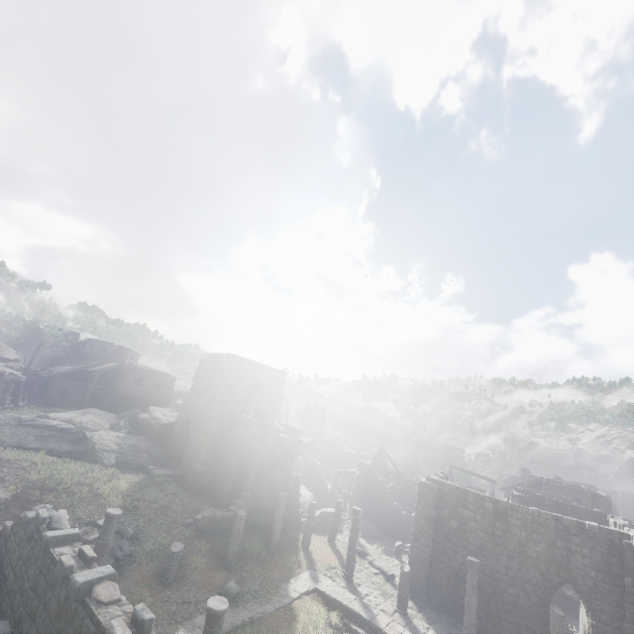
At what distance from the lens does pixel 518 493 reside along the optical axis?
1000 inches

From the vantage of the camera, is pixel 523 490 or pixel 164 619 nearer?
pixel 164 619

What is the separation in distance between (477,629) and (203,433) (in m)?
21.1

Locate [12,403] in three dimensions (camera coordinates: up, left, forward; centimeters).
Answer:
(-720, 2530, 2633)

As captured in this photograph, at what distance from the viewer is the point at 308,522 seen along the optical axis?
22.1 m

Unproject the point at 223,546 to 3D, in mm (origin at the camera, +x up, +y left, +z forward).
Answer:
(-13112, 5353, 18125)

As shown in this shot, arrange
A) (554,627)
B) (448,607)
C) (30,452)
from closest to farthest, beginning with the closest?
1. (554,627)
2. (448,607)
3. (30,452)

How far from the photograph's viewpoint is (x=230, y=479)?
76.7 feet

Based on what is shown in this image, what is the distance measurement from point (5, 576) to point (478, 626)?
2194 cm

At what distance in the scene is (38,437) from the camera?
2222 centimetres

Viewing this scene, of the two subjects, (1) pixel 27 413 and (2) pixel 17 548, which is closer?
(2) pixel 17 548

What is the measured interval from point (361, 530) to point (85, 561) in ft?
86.1

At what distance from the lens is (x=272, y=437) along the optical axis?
2211 centimetres

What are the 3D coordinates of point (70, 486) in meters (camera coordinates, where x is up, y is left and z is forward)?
(-9.38, 13.59, 17.50)

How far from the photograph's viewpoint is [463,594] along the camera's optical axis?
1830 centimetres

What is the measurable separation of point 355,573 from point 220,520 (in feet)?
31.3

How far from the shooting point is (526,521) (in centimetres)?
1789

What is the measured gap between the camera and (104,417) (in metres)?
28.7

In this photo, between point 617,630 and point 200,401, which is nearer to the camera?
point 617,630

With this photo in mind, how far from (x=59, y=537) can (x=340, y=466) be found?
50938 millimetres

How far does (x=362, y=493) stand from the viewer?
3275cm

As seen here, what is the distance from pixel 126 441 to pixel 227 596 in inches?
651

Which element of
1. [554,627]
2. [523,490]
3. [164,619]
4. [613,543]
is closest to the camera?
[164,619]
